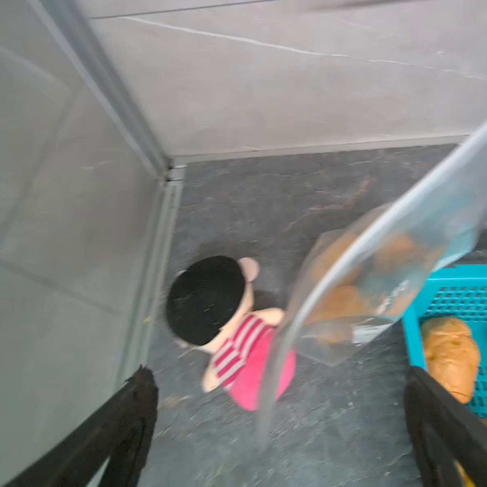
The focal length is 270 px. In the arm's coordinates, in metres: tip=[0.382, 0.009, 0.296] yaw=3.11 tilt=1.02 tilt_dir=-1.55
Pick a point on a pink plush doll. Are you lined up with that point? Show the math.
Pink plush doll: at (212, 318)
Where the gripper would land if lowered vertically: (302, 404)
Offset right in the picture ~ -0.102 m
Offset up in the picture ~ 0.082 m
Picture right, in the arm's axes = (cos(yaw), sin(yaw)) = (cos(3.11), sin(3.11)) = (-1.000, 0.032)
Picture up, in the arm's axes = (-sin(yaw), cos(yaw)) = (-0.032, -1.000)
Move = offset right * picture right + offset up * picture up = -0.102 * (-1.000, 0.032) + 0.082 * (-0.032, -1.000) = (0.099, -0.085) m
Goal = tip + move = (0.382, 0.009) + (0.099, -0.085) = (0.481, -0.076) m
Length of the move = sqrt(0.099**2 + (-0.085)**2) = 0.130 m
Lined up (within 0.02 m)? 0.130 >= 0.02, so no
